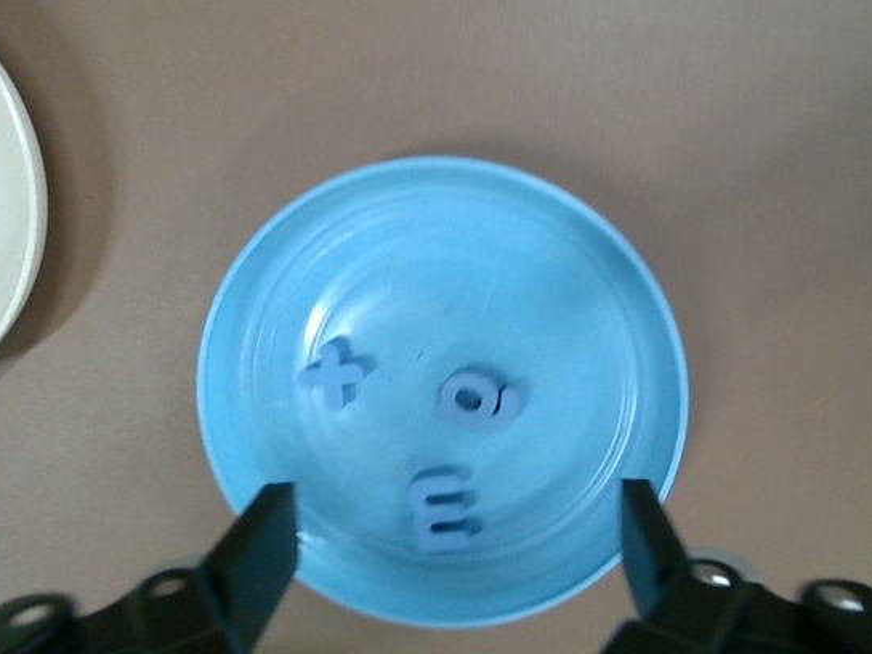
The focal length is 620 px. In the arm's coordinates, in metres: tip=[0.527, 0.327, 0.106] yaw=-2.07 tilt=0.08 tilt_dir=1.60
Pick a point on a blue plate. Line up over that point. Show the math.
Blue plate: pixel (440, 348)
Going straight down, the gripper lands at: (487, 374)
Gap right in the picture ≈ -0.020 m
Gap up in the picture ≈ 0.012 m
Picture right, in the arm's axes = (cos(yaw), sin(yaw)) = (cos(-2.07), sin(-2.07)) = (-0.479, -0.878)
Picture up, in the arm's axes = (-sin(yaw), cos(yaw)) = (0.878, -0.479)
Move = gap right × picture right + gap up × picture up = -0.020 × (-0.479, -0.878) + 0.012 × (0.878, -0.479) = (0.020, 0.012) m
Goal = tip + move = (0.527, 0.327) + (0.020, 0.012) = (0.547, 0.339) m
Length of the move = √(0.020² + 0.012²) = 0.023 m
Lined up before moving (within 0.02 m)? 0.023 ≥ 0.02, so no
